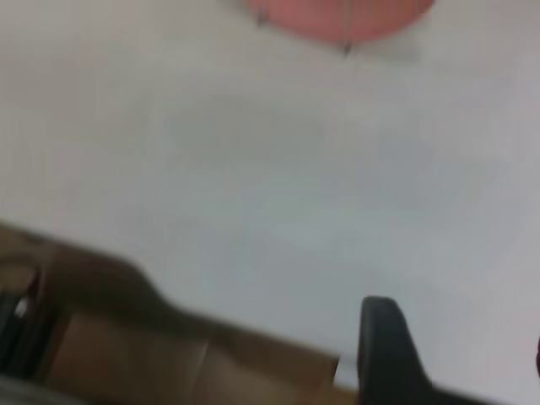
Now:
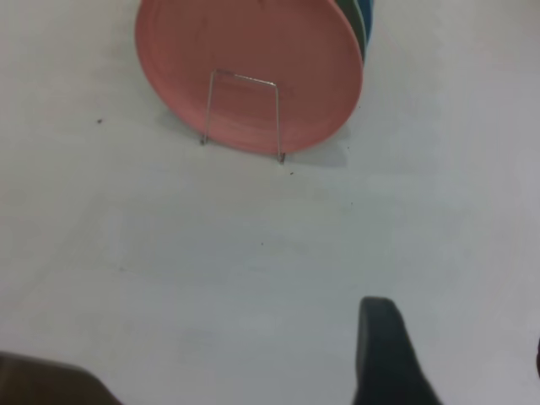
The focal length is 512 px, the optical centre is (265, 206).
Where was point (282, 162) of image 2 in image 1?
[346, 53]
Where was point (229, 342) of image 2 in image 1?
[275, 244]
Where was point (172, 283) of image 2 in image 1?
[221, 179]
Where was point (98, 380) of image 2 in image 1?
[146, 267]
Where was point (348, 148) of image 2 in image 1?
[424, 40]
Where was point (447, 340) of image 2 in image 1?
[504, 261]
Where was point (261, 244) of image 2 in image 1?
[316, 144]
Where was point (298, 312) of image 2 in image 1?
[348, 219]
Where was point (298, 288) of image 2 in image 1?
[350, 194]
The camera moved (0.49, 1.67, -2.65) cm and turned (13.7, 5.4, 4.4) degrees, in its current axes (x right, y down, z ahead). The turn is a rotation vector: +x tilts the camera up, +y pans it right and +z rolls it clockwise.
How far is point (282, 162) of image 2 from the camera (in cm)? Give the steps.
In image 1: (346, 53)
Lens distortion: small
Without the rotation = (346, 53) rotated by (-13.7, -5.4, -4.4) degrees = (288, 177)
Disparity in y = 177 - 162 = 15 px
Pixels from centre = 177 - 206 = -29 px
Depth = (focal length × move down - pixels from centre × move ahead) / disparity = (512 × 1.67 - (-29) × (-2.65)) / 15 = (855.04 - 76.85) / 15 = 778.19 / 15 = 51.9 cm
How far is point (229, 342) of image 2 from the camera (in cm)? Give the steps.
In image 1: (275, 244)
Lens distortion: small
Without the rotation = (275, 244) rotated by (-13.7, -5.4, -4.4) degrees = (234, 373)
Disparity in y = 373 - 342 = 31 px
Pixels from centre = 373 - 206 = 167 px
Depth = (focal length × move down - pixels from centre × move ahead) / disparity = (512 × 1.67 - 167 × (-2.65)) / 31 = (855.04 - (-442.55)) / 31 = 1297.59 / 31 = 41.9 cm
